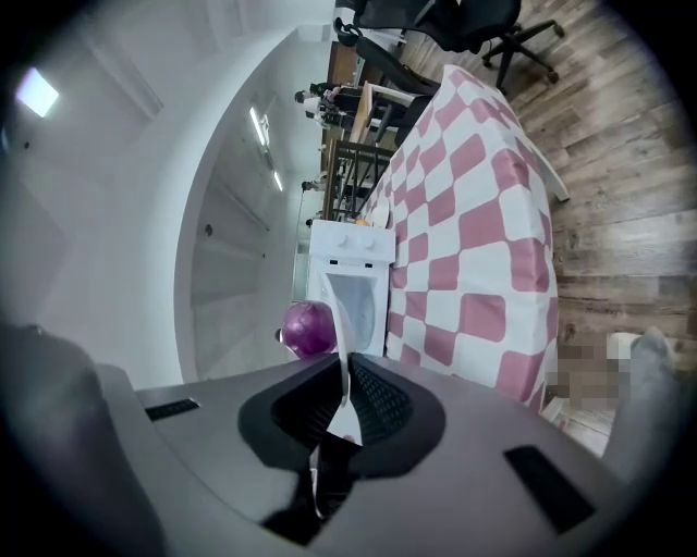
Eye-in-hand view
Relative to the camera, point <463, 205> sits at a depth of 23 cm.
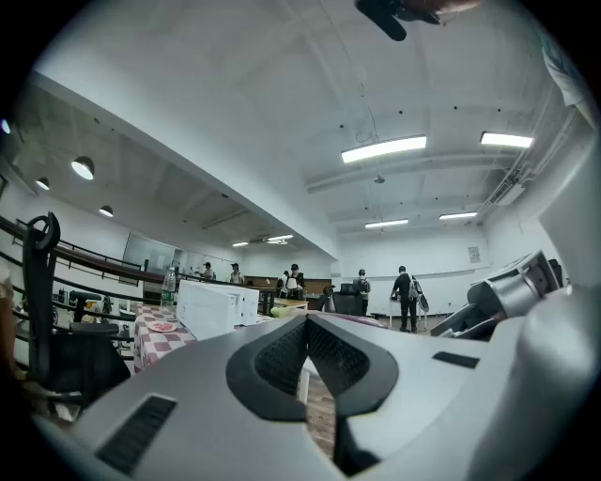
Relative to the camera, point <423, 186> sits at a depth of 283 cm.
